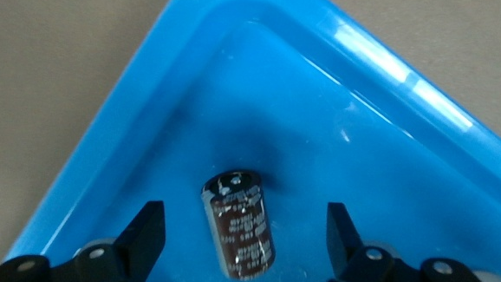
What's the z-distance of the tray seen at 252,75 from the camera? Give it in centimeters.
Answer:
Maybe 16.2 centimeters.
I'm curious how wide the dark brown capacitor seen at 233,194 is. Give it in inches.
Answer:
It's about 1.1 inches across.
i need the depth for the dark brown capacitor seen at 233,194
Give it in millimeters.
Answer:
Close to 157 millimeters.
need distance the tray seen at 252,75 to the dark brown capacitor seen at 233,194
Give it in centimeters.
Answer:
Roughly 5.7 centimeters in a straight line.
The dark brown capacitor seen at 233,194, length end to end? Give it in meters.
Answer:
0.052 meters, roughly.
